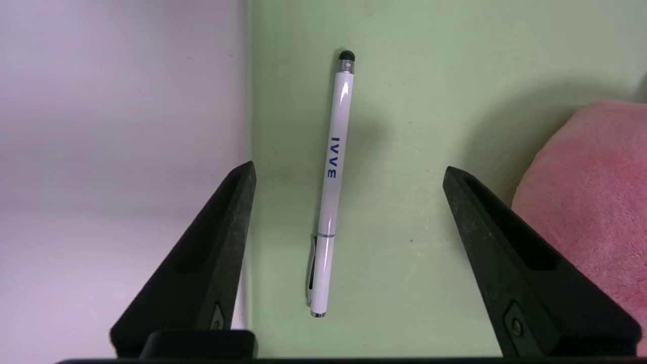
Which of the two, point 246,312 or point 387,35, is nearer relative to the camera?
point 387,35

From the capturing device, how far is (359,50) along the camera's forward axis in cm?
16.5

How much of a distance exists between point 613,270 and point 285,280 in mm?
146

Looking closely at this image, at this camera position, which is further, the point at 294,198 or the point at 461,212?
the point at 294,198

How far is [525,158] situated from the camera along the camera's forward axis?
0.177m

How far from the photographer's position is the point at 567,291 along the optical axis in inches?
2.71

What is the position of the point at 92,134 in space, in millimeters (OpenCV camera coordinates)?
(-122, -26, 171)

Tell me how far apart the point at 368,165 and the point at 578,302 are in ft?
0.386

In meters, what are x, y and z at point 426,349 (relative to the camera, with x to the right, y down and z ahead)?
(0.062, 0.099, 0.194)

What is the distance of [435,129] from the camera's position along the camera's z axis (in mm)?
173

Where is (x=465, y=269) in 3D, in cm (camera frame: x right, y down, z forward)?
(8.2, 4.9, 18.6)

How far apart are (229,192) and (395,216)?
0.106m

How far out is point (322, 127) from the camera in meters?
0.172

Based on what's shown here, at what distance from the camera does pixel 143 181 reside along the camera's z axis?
176 millimetres

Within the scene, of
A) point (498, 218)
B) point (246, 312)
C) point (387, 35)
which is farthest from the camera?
point (246, 312)

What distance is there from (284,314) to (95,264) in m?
0.111

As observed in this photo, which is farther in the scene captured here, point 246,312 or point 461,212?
point 246,312

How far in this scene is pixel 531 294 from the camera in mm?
70

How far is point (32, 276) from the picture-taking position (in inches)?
7.22

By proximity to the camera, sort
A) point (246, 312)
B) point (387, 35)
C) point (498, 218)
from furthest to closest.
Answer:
point (246, 312), point (387, 35), point (498, 218)

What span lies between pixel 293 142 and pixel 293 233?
50 mm

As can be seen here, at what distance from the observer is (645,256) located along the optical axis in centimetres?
11.2

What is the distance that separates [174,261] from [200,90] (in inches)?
4.58
